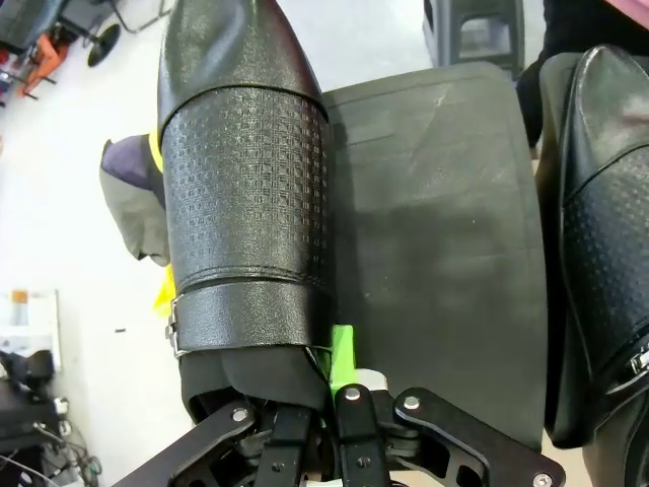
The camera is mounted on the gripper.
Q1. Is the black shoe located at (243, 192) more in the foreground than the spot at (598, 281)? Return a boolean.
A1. True

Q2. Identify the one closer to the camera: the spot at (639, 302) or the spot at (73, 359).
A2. The spot at (639, 302).

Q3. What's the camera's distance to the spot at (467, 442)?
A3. 8.0 centimeters.

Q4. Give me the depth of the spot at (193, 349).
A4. 11.5 centimeters.

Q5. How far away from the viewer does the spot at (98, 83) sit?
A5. 194.0 centimeters.

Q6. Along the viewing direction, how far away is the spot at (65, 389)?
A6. 176.1 centimeters.

